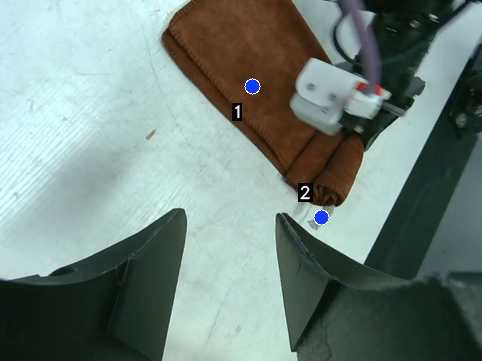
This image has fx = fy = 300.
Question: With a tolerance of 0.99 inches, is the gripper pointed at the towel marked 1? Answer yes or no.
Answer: no

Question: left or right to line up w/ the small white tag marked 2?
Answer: right

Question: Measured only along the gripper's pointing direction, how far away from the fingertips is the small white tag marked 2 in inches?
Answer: approx. 5.1 inches

